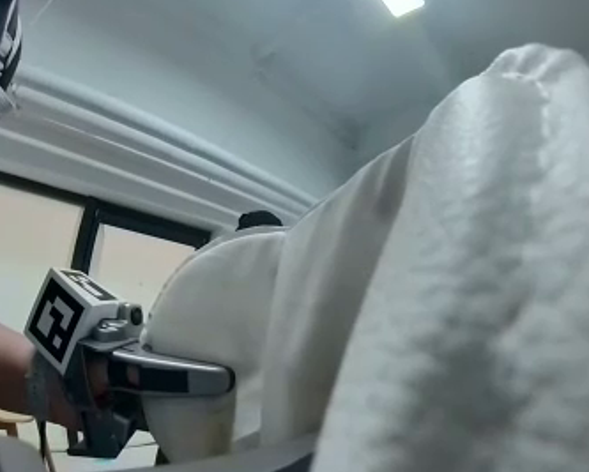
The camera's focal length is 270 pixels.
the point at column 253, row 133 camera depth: 2.40 metres.
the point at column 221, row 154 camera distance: 1.82 metres.
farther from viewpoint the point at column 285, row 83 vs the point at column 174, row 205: The point at column 285, row 83.
